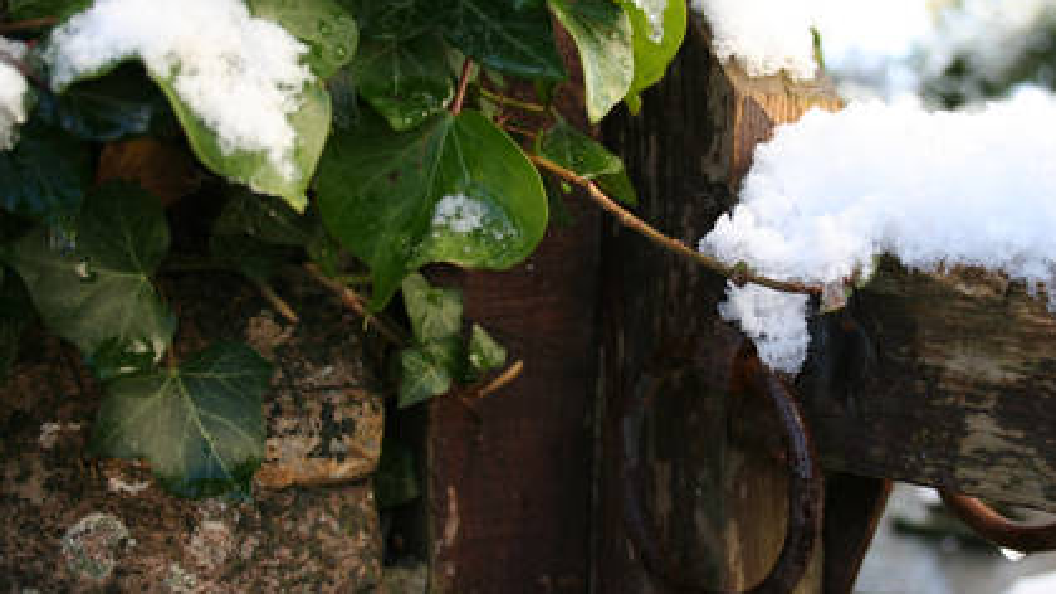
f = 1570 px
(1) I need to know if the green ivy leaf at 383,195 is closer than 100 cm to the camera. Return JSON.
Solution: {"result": true}
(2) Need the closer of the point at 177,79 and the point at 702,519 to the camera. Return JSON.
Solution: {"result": "point at 177,79"}
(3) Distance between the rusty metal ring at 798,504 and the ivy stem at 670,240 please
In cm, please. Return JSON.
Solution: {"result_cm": 12.7}
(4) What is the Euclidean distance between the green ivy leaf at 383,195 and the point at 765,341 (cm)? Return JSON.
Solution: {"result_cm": 18.5}
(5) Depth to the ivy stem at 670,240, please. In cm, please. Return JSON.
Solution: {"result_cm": 69.1}
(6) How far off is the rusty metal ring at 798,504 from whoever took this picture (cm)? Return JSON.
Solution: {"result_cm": 66.0}
